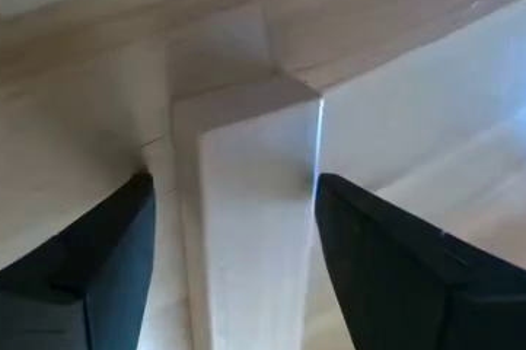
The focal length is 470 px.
Q: How far is the bar @ column 254, row 213 from my fingertips (mm)?
A: 8
